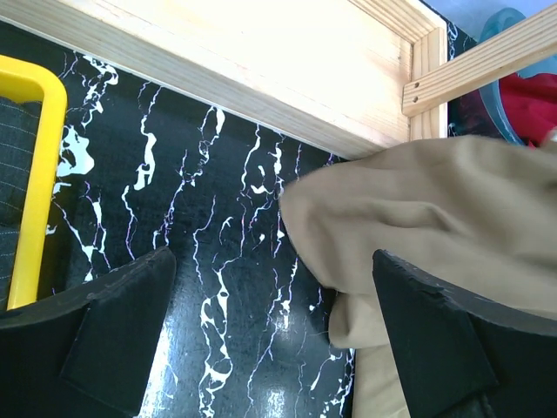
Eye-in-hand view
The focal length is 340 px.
Align with the yellow plastic bin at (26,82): left or right? -> Left
By how much should the gripper move forward to bring its tips level with the tan cloth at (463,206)? -> 0.122m
Lateral offset, tool tip to the tan cloth? -> Right by 0.168m
What's the distance from my viewpoint to the yellow plastic bin? -> 0.203m
